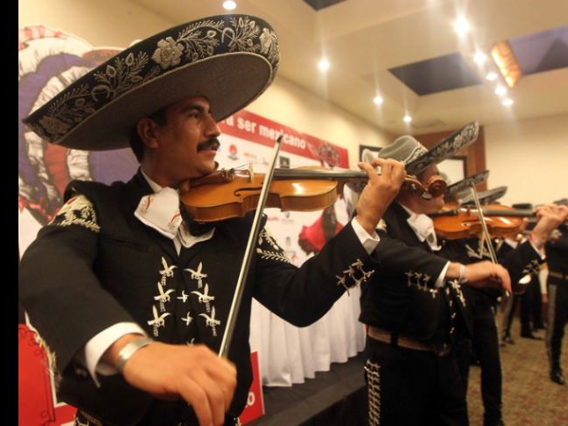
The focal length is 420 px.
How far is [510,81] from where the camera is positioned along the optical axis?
228 inches

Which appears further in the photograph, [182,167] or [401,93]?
[401,93]

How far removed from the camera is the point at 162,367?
67 cm

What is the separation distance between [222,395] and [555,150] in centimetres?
839

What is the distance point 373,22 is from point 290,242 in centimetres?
212

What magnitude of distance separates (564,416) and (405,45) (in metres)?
3.57

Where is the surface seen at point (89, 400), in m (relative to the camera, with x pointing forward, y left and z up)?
(0.95, 0.43, -0.41)

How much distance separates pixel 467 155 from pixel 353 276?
7577mm

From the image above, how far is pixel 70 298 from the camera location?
0.77 m

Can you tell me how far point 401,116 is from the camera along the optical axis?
6.60 metres

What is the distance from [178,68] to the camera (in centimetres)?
112

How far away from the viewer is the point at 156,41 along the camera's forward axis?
1059 millimetres

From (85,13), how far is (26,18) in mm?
394

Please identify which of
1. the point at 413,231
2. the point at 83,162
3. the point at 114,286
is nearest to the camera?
the point at 114,286

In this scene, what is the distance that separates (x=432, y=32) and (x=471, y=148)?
450 centimetres

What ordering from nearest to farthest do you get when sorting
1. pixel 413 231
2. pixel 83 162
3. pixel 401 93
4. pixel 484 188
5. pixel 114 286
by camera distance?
pixel 114 286 → pixel 413 231 → pixel 83 162 → pixel 401 93 → pixel 484 188

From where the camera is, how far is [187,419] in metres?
1.01

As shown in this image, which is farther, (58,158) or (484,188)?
(484,188)

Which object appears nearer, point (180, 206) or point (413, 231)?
point (180, 206)

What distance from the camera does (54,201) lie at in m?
2.33

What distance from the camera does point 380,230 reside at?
6.35 ft

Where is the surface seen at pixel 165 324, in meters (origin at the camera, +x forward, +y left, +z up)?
(1.04, 0.29, -0.27)

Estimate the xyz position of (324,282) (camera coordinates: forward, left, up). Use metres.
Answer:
(1.08, -0.10, -0.18)
